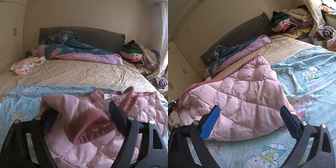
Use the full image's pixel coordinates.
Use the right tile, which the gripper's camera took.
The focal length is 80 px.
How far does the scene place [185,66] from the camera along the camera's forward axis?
2029mm

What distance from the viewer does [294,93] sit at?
260 millimetres

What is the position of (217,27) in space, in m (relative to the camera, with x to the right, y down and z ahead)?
(-0.942, -1.555, 1.633)

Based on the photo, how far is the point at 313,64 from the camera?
294 millimetres

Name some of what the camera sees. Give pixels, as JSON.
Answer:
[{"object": "jacket", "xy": [237, 98]}]

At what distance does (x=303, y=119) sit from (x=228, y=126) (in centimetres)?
20.8

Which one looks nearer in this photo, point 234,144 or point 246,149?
point 246,149

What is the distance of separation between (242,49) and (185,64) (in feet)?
7.88

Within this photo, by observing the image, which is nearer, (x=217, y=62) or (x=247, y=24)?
(x=217, y=62)

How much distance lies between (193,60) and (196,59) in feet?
0.42

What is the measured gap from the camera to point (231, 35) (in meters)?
1.65

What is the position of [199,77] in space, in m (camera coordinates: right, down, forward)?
(-1.981, -0.264, 2.536)

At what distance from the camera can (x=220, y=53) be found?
1.43 metres

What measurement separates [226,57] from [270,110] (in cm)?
130.0

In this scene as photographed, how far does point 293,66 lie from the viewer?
358 millimetres

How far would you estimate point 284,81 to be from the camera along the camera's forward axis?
338 millimetres

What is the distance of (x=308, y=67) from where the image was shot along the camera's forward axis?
30.4 centimetres

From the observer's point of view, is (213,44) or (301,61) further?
(213,44)
